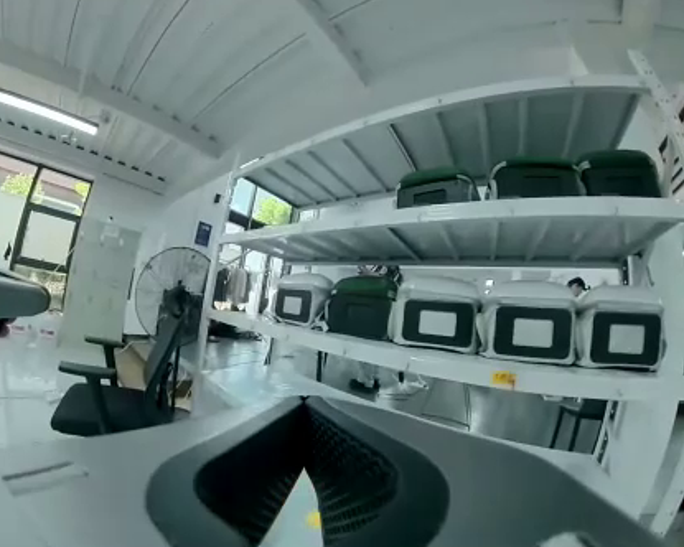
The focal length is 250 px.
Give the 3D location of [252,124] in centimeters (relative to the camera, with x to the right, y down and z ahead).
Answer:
(-88.0, -154.7, 220.5)

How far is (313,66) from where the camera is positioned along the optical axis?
5.090 feet

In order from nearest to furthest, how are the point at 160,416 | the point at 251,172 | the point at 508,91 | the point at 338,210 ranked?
the point at 508,91
the point at 160,416
the point at 251,172
the point at 338,210

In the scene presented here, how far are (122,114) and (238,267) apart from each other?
11.608ft

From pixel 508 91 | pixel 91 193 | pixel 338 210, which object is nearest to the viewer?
pixel 508 91

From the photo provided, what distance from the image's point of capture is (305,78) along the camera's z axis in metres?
1.663

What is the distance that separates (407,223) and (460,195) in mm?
232

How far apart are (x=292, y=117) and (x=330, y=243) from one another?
1594 mm

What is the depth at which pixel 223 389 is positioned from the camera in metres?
1.053

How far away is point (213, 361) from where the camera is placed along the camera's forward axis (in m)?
2.863

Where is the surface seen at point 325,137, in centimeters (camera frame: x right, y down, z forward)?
(-6.1, -58.6, 98.5)

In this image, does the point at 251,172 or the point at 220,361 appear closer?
the point at 251,172

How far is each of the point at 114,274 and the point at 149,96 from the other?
2.430m

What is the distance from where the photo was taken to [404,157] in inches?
42.79

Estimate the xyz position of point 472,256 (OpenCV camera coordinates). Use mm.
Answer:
(593, -79, 1073)

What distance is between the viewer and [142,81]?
1439 mm

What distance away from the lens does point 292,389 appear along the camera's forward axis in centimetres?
126.8

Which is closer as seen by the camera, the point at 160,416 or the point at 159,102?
the point at 160,416

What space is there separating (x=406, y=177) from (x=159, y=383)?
140.3cm

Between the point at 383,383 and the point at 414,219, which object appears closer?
the point at 414,219

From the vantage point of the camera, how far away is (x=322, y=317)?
3.431 ft

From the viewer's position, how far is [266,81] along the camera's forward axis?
66.11 inches

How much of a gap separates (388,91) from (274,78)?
92.9cm
